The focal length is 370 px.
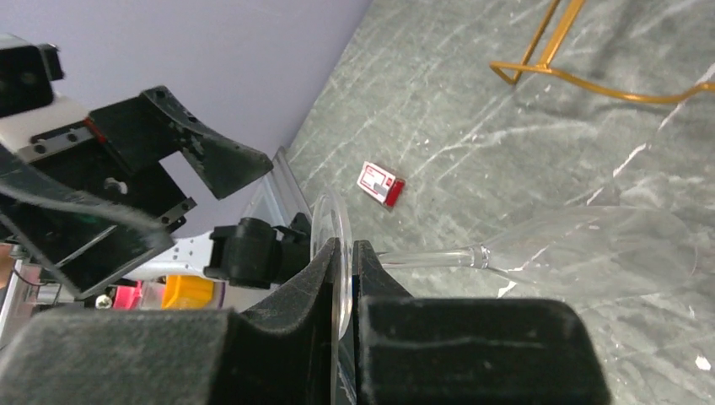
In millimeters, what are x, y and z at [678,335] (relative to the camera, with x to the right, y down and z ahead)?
(199, 85, 229)

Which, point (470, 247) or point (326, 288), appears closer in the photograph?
point (326, 288)

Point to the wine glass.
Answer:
[485,253]

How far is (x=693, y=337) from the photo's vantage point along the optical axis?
0.224 m

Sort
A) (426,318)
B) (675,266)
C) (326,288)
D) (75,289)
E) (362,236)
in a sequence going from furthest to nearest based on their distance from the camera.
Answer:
(362,236), (675,266), (75,289), (326,288), (426,318)

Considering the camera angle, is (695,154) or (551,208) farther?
(551,208)

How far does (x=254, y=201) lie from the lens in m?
0.777

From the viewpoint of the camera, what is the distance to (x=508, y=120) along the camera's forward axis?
36.3cm

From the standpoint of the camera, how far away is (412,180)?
1.453 ft

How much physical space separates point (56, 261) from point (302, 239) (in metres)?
0.378

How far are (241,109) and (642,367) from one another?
652mm

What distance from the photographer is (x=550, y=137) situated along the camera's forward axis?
0.325 metres

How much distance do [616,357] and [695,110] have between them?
0.179 m

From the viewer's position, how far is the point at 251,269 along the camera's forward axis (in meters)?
0.450

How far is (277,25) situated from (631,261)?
23.22 inches

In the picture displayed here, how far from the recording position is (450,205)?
0.390m

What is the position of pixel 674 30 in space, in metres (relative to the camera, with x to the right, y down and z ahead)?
(0.233, -0.128, 0.272)

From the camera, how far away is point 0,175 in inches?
7.40
